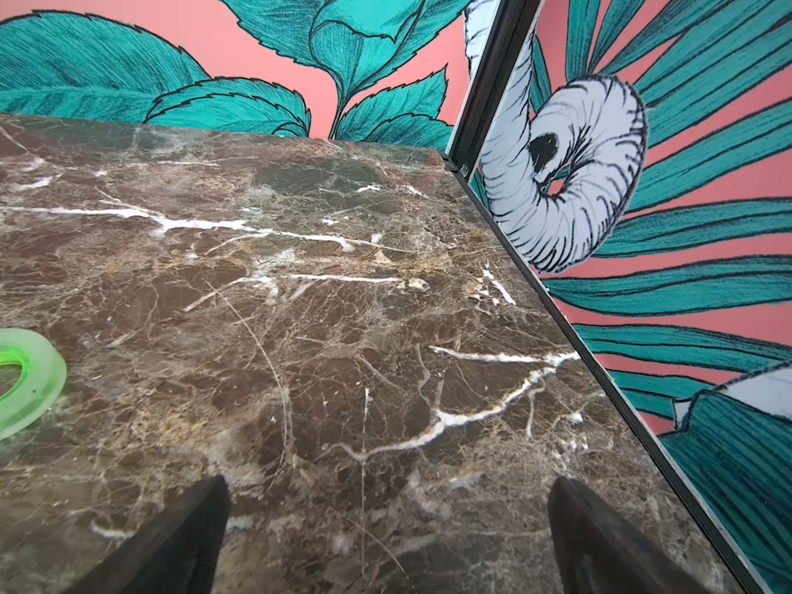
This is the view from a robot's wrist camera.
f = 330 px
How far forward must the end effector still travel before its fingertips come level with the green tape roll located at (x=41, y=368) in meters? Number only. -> 0.067
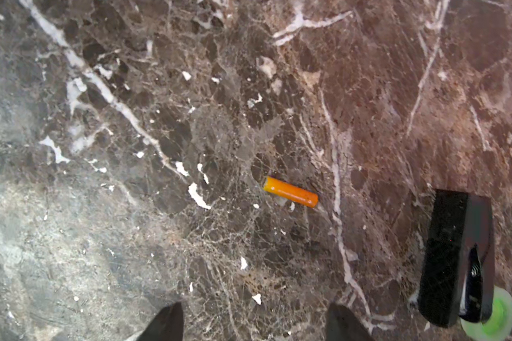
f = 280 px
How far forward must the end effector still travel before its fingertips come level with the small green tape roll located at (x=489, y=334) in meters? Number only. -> 0.098
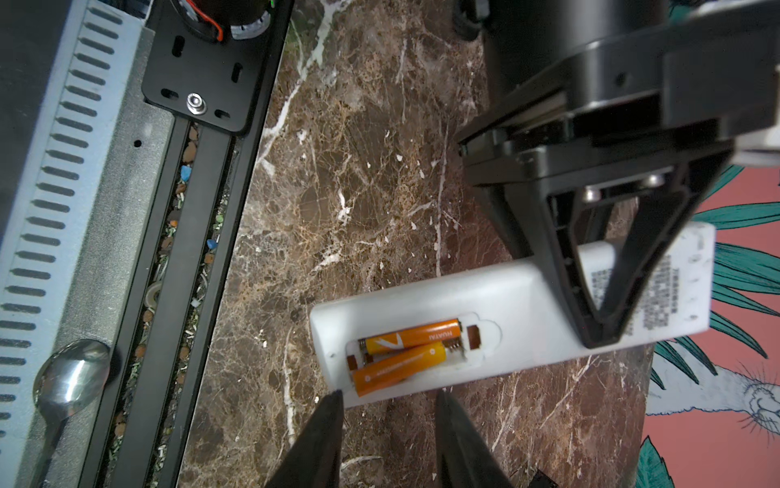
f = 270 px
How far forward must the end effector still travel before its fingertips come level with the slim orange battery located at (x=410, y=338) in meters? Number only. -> 0.031
